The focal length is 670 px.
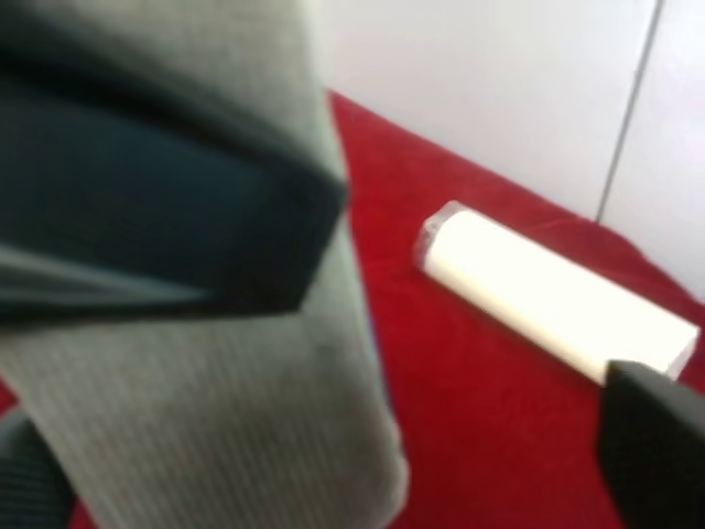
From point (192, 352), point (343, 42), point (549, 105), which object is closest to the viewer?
point (192, 352)

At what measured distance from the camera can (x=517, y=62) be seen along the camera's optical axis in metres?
0.490

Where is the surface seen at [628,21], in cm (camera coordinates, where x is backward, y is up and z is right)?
(-42.4, 16.0, 16.7)

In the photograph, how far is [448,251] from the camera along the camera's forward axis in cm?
41.8

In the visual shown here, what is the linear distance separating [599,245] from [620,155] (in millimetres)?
72

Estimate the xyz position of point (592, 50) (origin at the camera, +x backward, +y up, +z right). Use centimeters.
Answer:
(-44.3, 14.8, 15.1)

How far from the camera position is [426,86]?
1.888 ft

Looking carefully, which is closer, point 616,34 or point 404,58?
point 616,34

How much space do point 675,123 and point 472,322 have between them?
0.187m

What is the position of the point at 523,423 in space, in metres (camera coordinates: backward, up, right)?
(-0.371, -0.080, 0.090)

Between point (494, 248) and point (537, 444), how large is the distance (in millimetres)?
111

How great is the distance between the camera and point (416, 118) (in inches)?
23.72

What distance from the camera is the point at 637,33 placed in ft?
1.393

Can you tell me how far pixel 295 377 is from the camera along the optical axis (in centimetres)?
10.7

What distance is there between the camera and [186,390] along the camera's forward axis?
10.0 centimetres

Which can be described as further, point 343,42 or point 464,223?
point 343,42

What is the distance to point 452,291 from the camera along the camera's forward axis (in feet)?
1.475

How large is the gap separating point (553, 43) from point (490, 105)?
7.8cm

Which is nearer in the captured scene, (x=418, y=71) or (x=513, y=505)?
(x=513, y=505)

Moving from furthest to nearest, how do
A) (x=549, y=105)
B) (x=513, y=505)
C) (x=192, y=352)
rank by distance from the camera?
(x=549, y=105), (x=513, y=505), (x=192, y=352)

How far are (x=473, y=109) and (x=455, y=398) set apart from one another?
262 millimetres

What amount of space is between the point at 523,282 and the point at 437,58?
26.0 centimetres

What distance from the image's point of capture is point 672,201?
478mm
